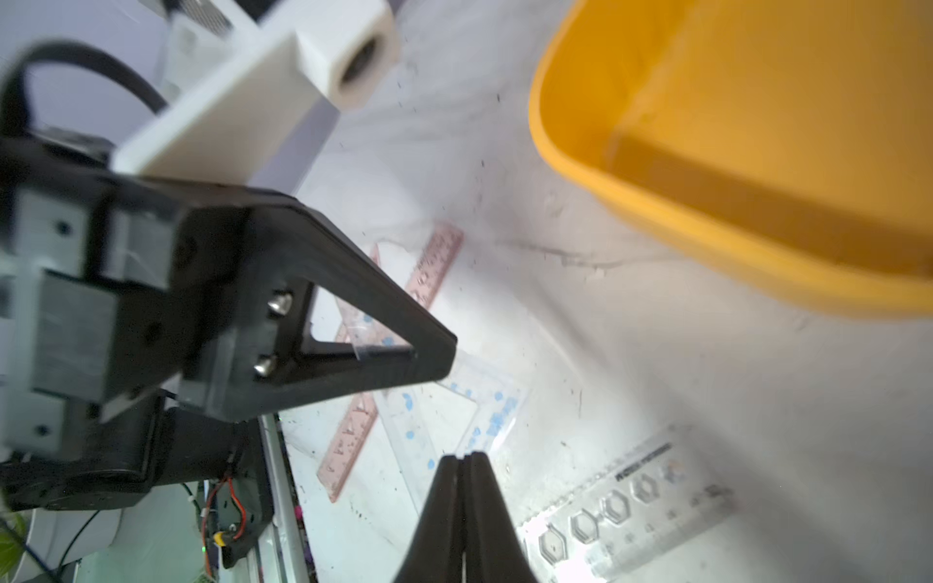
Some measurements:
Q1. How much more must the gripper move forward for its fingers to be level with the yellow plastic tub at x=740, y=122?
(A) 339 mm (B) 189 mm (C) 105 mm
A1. (C) 105 mm

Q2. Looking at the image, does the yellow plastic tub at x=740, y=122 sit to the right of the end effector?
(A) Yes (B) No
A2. (A) Yes

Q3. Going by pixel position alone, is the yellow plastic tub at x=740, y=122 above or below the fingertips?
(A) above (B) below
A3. (A) above

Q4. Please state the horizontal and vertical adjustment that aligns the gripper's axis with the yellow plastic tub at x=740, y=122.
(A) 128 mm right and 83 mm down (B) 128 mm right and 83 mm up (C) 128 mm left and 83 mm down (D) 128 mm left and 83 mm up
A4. (B) 128 mm right and 83 mm up

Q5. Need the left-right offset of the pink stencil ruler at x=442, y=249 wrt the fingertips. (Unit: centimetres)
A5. 1.6 cm left.

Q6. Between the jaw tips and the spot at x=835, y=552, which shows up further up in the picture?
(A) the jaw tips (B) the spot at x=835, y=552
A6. (A) the jaw tips

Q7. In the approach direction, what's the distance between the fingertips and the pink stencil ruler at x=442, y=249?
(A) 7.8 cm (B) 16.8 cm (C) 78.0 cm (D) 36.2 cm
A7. (B) 16.8 cm

